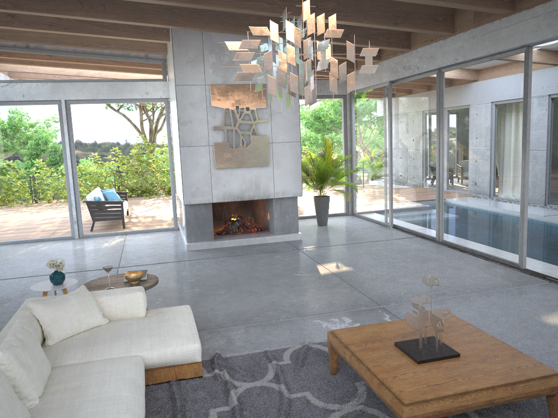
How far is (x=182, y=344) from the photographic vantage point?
3584 mm

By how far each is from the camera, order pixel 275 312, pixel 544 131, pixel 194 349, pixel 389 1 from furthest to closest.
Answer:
pixel 544 131 > pixel 389 1 > pixel 275 312 > pixel 194 349

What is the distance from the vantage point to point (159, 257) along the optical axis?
760cm

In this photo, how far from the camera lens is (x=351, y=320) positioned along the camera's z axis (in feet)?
15.3

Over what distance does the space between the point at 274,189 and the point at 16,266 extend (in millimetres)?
4222

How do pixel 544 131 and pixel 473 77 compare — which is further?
pixel 544 131

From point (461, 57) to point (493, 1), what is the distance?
1.19m

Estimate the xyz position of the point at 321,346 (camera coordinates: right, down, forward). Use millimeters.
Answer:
(361, 1165, 4075)

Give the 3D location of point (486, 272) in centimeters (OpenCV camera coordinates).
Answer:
(260, 80, 606)

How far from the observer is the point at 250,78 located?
8.03 ft

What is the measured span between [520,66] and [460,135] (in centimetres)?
141

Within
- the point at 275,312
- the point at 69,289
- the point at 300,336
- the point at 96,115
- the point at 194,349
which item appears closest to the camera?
the point at 194,349

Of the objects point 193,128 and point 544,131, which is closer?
point 193,128

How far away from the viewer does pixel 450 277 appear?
19.3 feet

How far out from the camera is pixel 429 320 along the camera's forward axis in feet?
10.3

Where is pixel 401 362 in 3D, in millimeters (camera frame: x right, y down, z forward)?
(760, 954, 3004)

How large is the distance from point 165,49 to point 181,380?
7.03 meters

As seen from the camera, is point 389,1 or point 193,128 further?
point 193,128

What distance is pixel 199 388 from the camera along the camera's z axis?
11.4 ft

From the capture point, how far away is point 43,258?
787 cm

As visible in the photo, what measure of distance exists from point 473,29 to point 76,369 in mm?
6160

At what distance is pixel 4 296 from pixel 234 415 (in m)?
4.18

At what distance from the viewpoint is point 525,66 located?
5.81 meters
